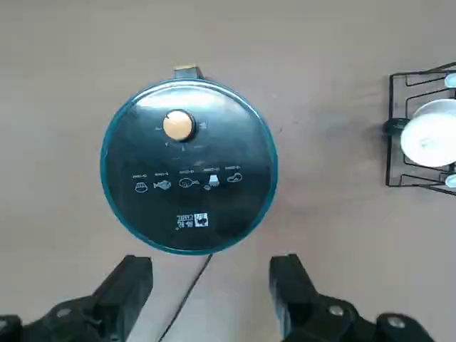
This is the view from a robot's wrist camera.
- Set the gripper width for the green air fryer: how wide is it (centimeters)? Number only.
= 20.8
- Measure how far the white cup at pixel [429, 137] and the green air fryer at pixel [189, 167] are from each other. [centimeters] Number only.
= 38.0
- Find the depth of the green air fryer. [centimeters] Number only.
= 31.9
